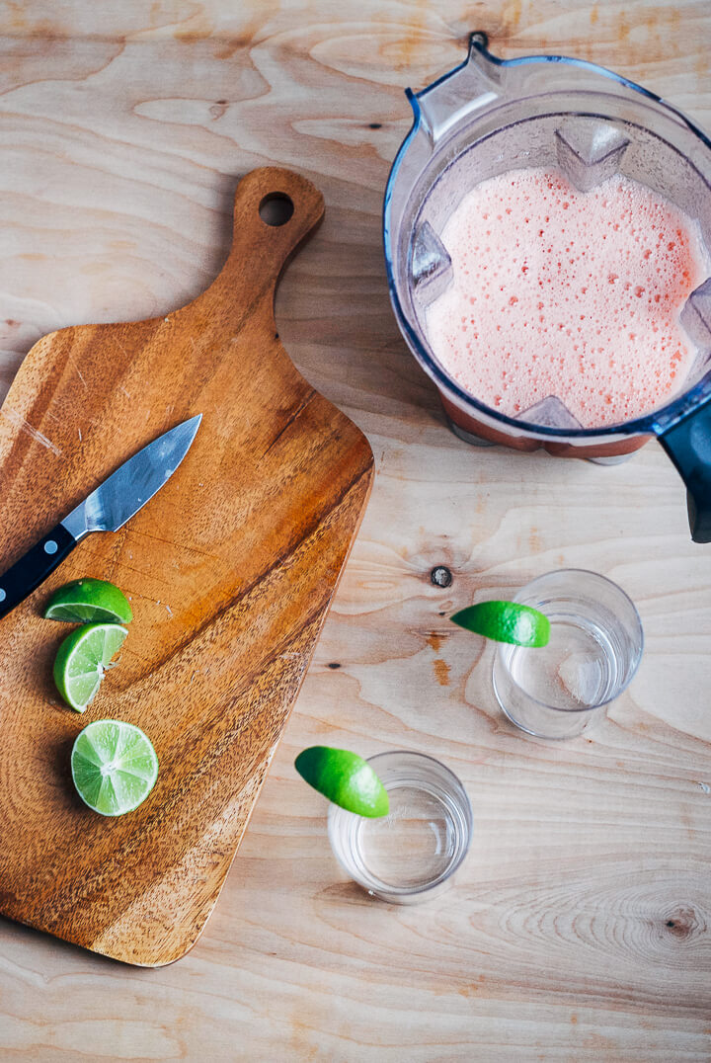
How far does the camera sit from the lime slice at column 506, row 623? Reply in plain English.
The depth is 663 millimeters.
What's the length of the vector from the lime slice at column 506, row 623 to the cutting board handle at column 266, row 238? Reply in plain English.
They're about 240 millimeters apart.
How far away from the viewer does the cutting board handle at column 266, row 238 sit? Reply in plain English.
About 735 millimeters from the camera.
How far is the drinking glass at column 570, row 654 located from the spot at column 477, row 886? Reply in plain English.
Best guess: 127 millimeters.
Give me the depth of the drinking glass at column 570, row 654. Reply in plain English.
It's roughly 727 millimeters from the lens.
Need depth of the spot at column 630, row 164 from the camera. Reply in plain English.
I'd estimate 677 millimeters.
